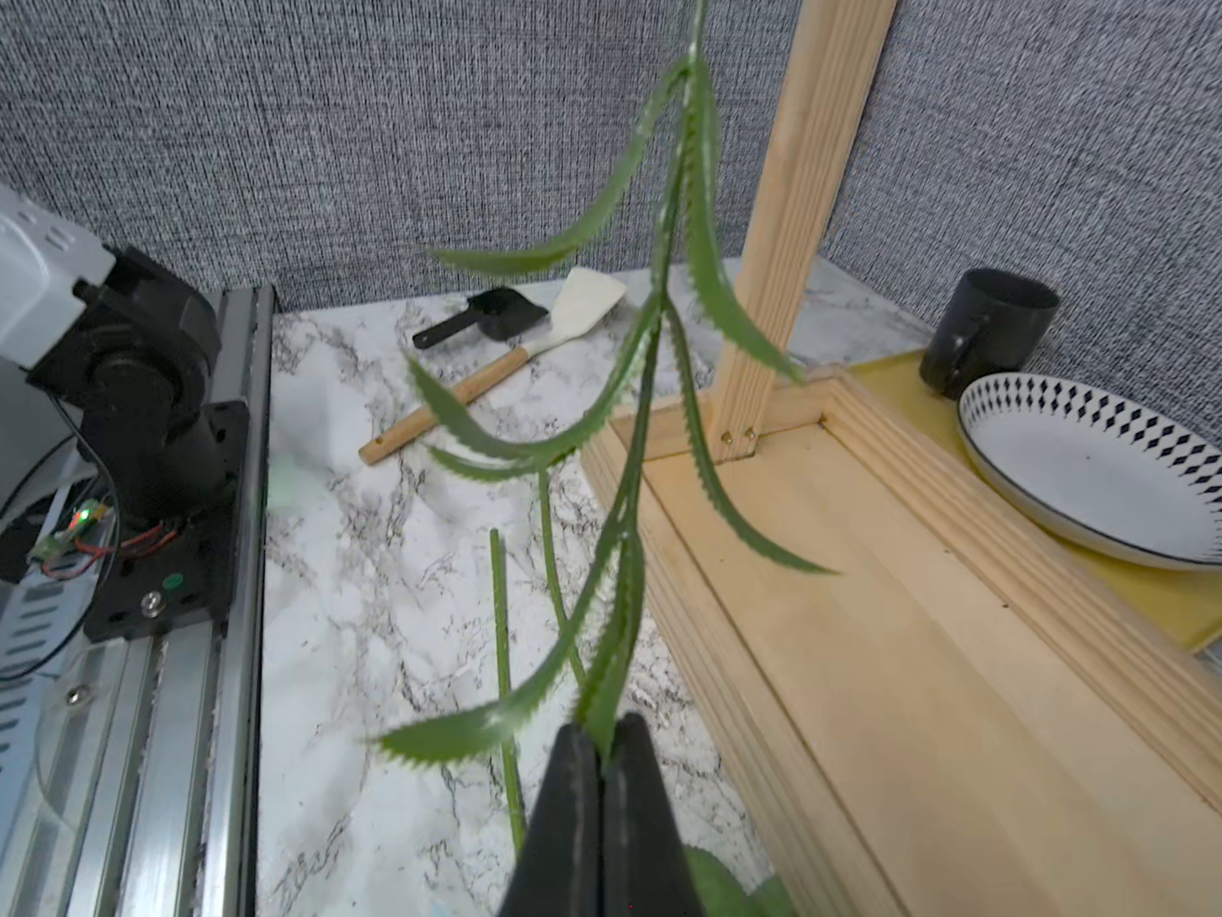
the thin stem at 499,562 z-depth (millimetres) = 369
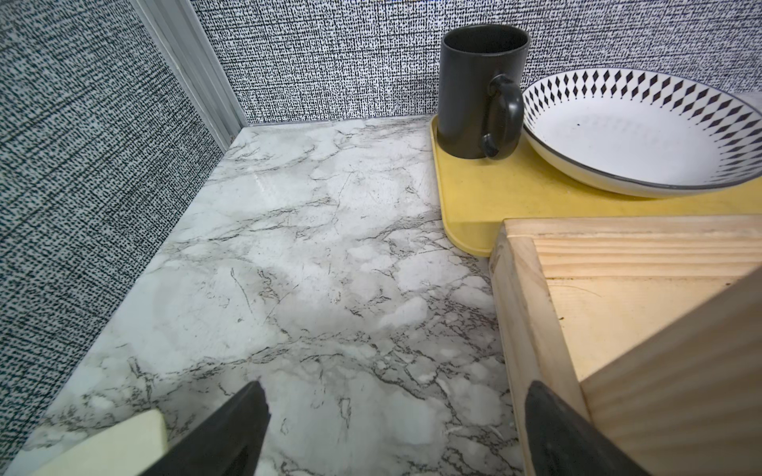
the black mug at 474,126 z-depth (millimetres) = 261
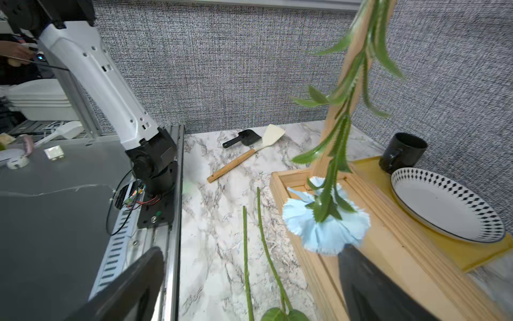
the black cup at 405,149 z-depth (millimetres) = 492
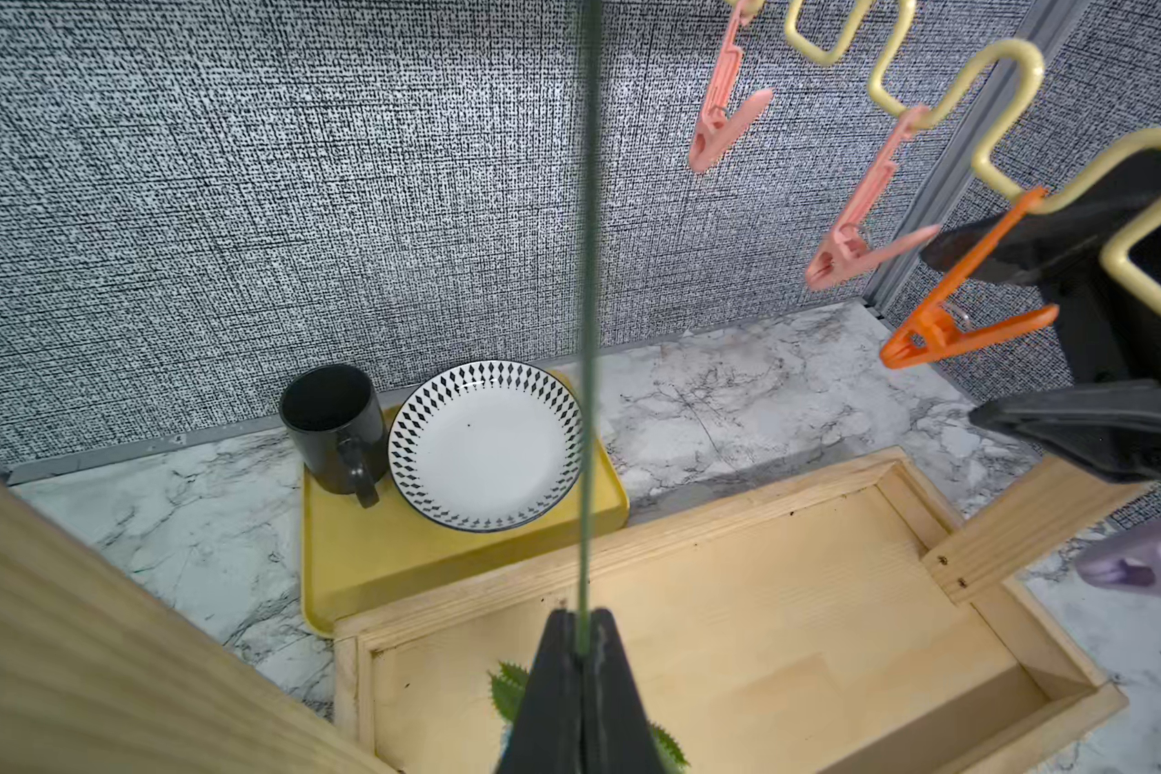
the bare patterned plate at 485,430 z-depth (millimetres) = 514
